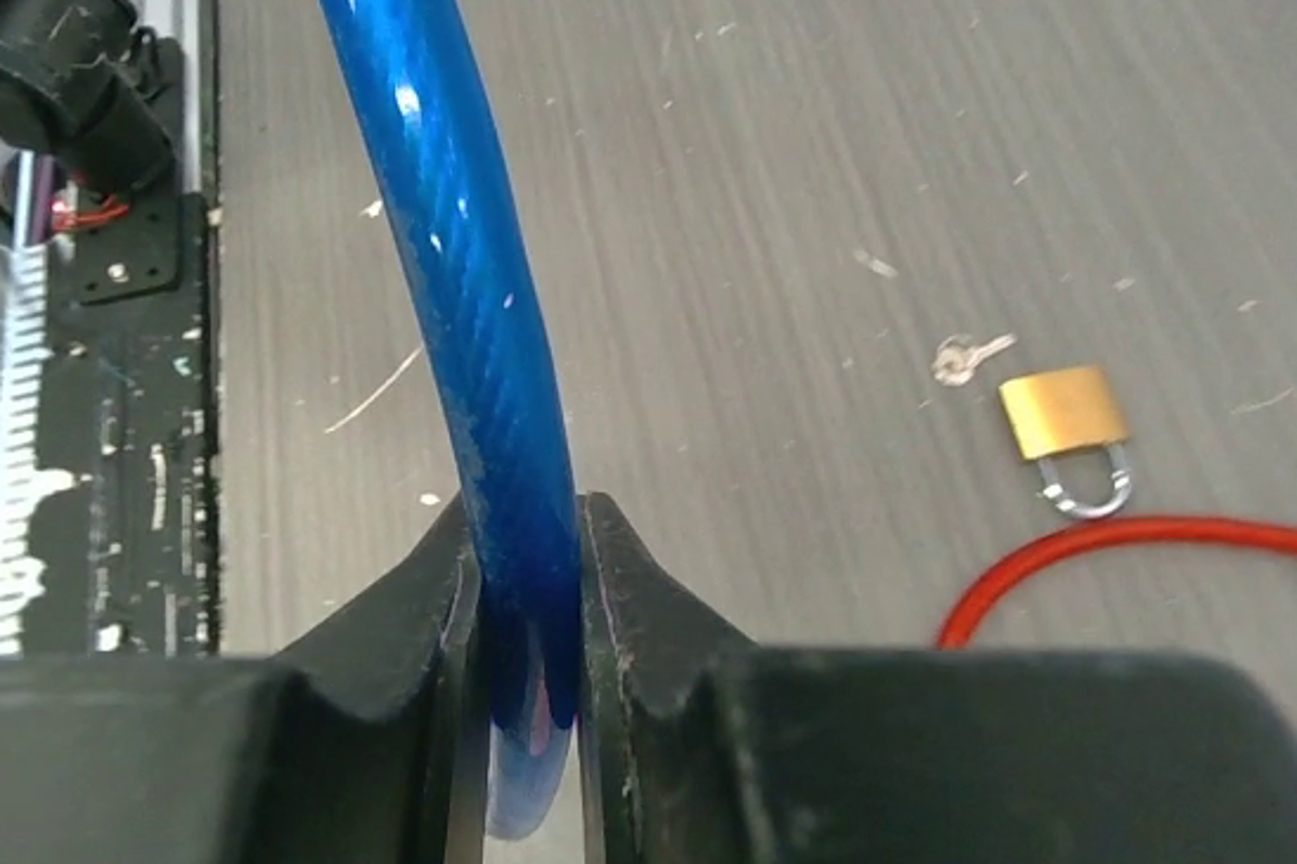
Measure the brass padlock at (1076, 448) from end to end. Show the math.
Actual span: about 7.0 cm
Edges: (1050, 373), (1101, 516)
Span in pixels = sqrt((1101 - 1050)^2 + (516 - 373)^2) = 152 px
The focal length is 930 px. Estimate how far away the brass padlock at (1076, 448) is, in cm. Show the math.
Distance = focal length * actual span / span in pixels = 930 * 7.0 / 152 = 42.8 cm
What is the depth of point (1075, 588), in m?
0.42
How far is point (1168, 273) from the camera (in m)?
0.47
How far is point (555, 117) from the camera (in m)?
0.57
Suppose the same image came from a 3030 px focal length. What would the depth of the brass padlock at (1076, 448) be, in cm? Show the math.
Distance = focal length * actual span / span in pixels = 3030 * 7.0 / 152 = 139.5 cm
